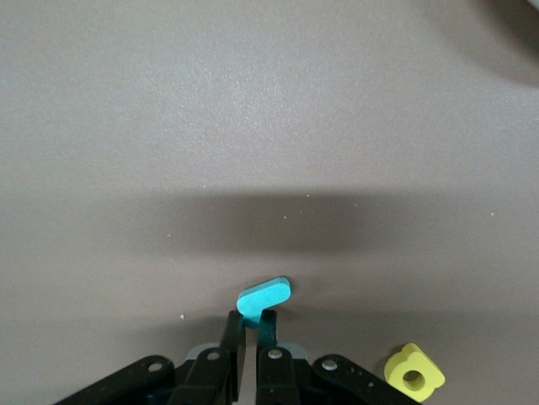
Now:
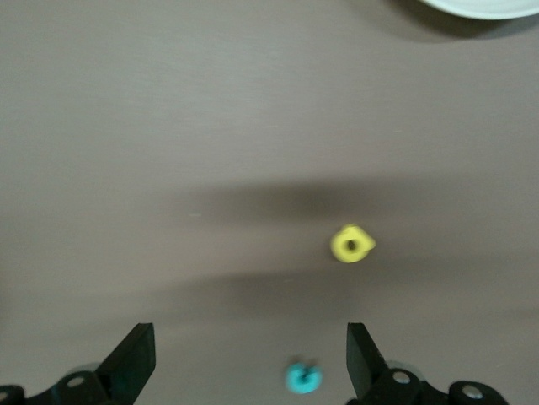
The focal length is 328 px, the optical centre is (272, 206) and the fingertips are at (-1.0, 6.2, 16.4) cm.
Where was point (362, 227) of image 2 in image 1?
[428, 354]
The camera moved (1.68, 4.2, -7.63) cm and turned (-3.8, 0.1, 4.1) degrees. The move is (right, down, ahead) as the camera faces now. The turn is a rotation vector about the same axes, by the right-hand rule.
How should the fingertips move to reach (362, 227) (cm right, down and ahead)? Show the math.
Same point in image 1: (428, 354)
Lens distortion: small
Corrected for the turn = (428, 354) rotated by (3.8, -0.1, -4.1) degrees = (432, 317)
Disparity in y = 317 - 227 = 90 px
Pixels from centre = 317 - 206 = 111 px
Depth = (focal length * move down - pixels from centre * move ahead) / disparity = (328 * 4.2 - 111 * (-7.63)) / 90 = (1377.6 - (-846.93)) / 90 = 2224.53 / 90 = 24.7 cm
Right of the camera = (x - centre x) * depth / focal length = (362 - 272) * 24.7 / 328 = 6.8 cm
Down from the camera = (y - centre y) * depth / focal length = (227 - 206) * 24.7 / 328 = 1.6 cm
From the fingertips = (right, down, depth) - fingertips = (6.8, 1.6, 24.7) - (-1.0, 6.2, 16.4) = (7.8, -4.6, 8.3) cm
If I closed now, would that point be between the fingertips? no
